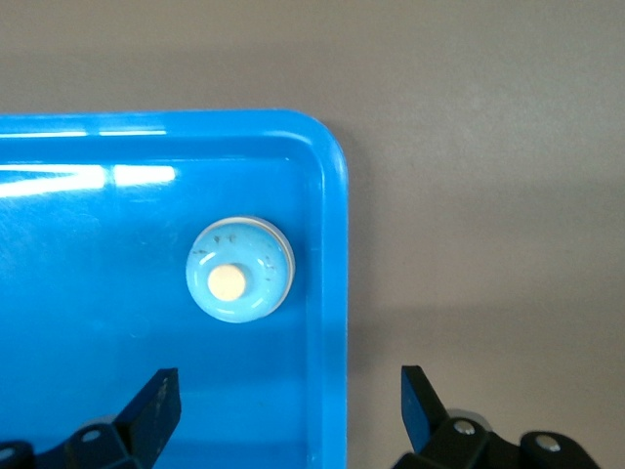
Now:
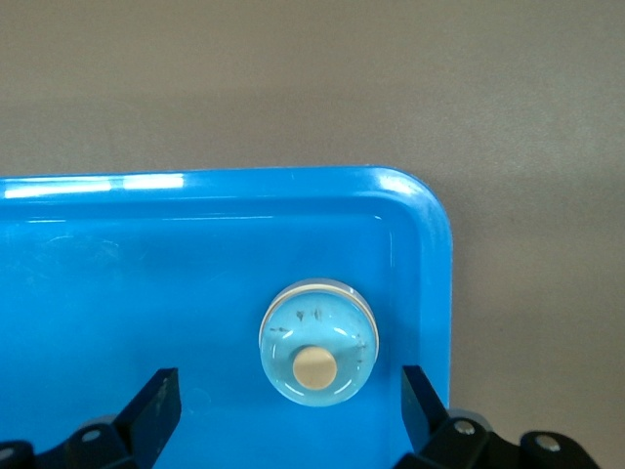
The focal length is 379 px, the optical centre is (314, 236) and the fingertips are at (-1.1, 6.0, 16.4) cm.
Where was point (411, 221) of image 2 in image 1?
[315, 160]
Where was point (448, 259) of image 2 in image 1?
[344, 193]
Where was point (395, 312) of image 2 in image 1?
[306, 243]
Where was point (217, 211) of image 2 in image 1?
[164, 153]
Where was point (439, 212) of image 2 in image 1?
[337, 152]
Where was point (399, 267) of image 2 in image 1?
[308, 203]
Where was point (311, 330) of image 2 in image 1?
[226, 252]
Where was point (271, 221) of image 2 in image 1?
[206, 162]
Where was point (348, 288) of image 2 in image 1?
[265, 222]
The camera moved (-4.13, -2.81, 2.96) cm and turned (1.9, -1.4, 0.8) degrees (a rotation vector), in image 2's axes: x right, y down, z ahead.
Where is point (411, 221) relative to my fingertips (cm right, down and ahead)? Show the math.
In image 1: (315, 160)
Lens distortion: small
Without the rotation = (315, 160) rotated by (-1.9, 1.4, -0.8) degrees = (323, 173)
Parallax in x = 323 − 411 = -88 px
Pixels from centre = 323 − 314 = 9 px
Depth = (focal length × move right − pixels from centre × move ahead) / parallax = (379 × (-4.13) − 9 × 2.96) / (-88) = (-1565.27 − 26.64) / (-88) = -1591.91 / (-88) = 18.1 cm
Right of the camera = (x − centre x) × depth / focal length = (411 − 314) × 18.1 / 379 = 4.6 cm
Down from the camera = (y − centre y) × depth / focal length = (221 − 236) × 18.1 / 379 = -0.7 cm
From the fingertips = (right, down, depth) − fingertips = (4.6, -0.7, 18.1) − (-1.1, 6.0, 16.4) = (5.7, -6.7, 1.7) cm
Is that point where the fingertips would close? no
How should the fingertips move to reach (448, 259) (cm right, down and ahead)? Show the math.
In image 1: (344, 193)
Lens distortion: small
Without the rotation = (344, 193) rotated by (-1.9, 1.4, -0.8) degrees = (353, 205)
Parallax in x = 353 − 448 = -95 px
Pixels from centre = 353 − 314 = 39 px
Depth = (focal length × move right − pixels from centre × move ahead) / parallax = (379 × (-4.13) − 39 × 2.96) / (-95) = (-1565.27 − 115.44) / (-95) = -1680.71 / (-95) = 17.7 cm
Right of the camera = (x − centre x) × depth / focal length = (448 − 314) × 17.7 / 379 = 6.3 cm
Down from the camera = (y − centre y) × depth / focal length = (259 − 236) × 17.7 / 379 = 1.1 cm
From the fingertips = (right, down, depth) − fingertips = (6.3, 1.1, 17.7) − (-1.1, 6.0, 16.4) = (7.4, -4.9, 1.3) cm
Is that point where the fingertips would close? no
